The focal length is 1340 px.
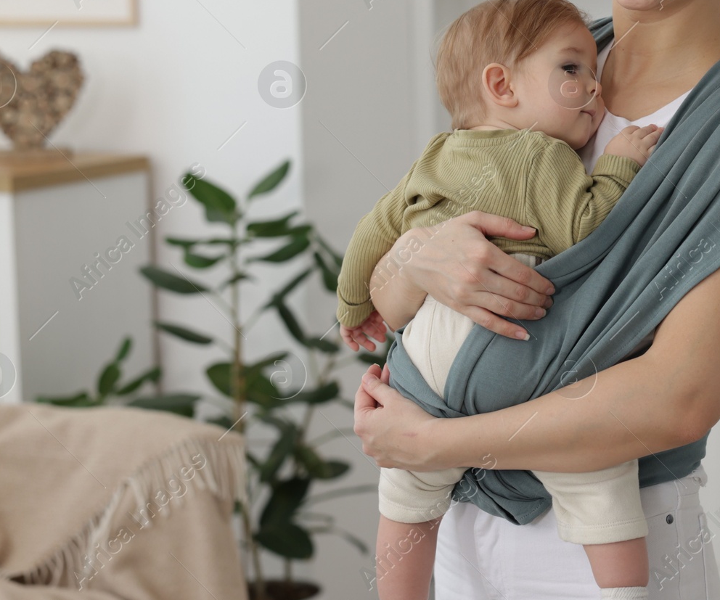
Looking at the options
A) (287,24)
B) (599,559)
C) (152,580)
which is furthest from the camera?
(287,24)

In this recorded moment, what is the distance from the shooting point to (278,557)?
3.27 m

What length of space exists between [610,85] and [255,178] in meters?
1.90

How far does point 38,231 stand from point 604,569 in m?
2.11

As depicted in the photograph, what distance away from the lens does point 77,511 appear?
248 cm

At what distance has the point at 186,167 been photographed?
10.9 ft

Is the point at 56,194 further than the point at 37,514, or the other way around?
the point at 56,194

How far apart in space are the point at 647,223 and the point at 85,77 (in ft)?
7.75

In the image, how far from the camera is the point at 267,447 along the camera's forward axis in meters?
3.21

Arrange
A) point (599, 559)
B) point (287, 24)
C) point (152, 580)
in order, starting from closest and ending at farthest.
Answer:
point (599, 559) → point (152, 580) → point (287, 24)

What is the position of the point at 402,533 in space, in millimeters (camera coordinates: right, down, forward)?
(45, 243, 1411)

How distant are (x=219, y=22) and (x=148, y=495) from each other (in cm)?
127

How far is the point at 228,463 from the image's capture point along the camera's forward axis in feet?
8.12

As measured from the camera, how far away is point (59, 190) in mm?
3143

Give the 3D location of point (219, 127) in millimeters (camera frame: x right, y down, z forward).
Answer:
(-342, -421, 3264)

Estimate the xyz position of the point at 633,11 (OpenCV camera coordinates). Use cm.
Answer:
(27, -29, 131)

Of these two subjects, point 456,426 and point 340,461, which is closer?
point 456,426

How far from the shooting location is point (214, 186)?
293 centimetres

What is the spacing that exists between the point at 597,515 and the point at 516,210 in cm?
30

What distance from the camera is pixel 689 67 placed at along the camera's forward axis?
131 cm

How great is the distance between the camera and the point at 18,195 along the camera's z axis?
3038mm

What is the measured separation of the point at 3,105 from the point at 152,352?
28.1 inches

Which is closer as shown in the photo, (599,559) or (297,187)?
(599,559)
